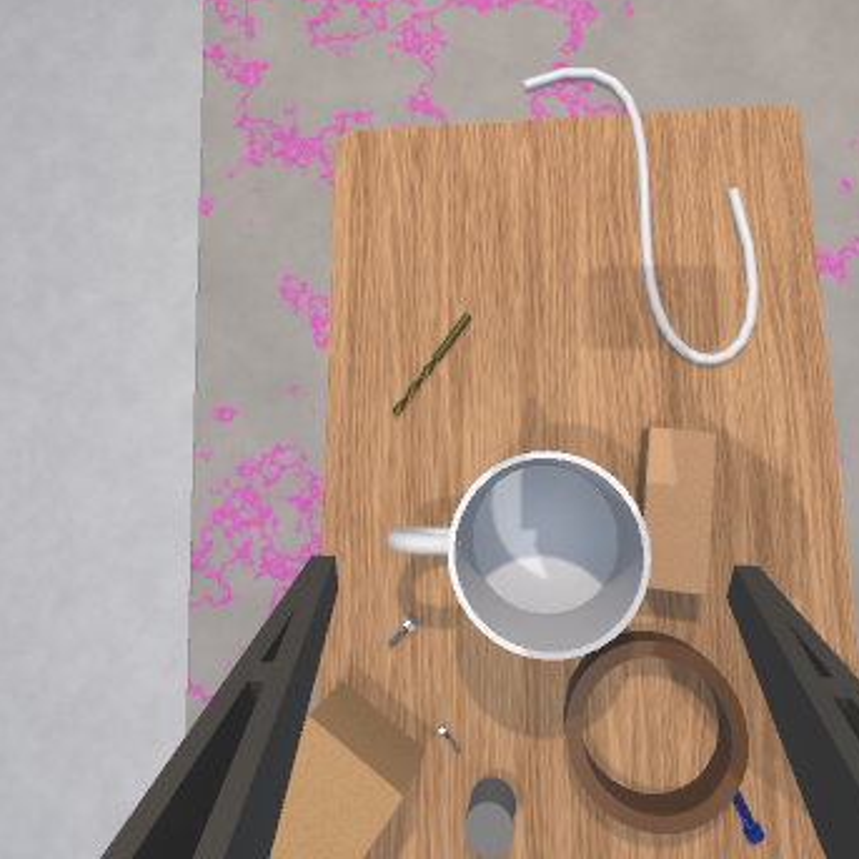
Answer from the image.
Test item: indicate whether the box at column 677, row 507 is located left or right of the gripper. right
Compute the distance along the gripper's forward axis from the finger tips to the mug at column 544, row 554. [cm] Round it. ~19 cm
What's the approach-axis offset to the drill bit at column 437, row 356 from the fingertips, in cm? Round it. ~27 cm
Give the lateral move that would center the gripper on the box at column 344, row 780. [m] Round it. left 0.08 m
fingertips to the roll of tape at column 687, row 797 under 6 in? nope
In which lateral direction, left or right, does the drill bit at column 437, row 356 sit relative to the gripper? left
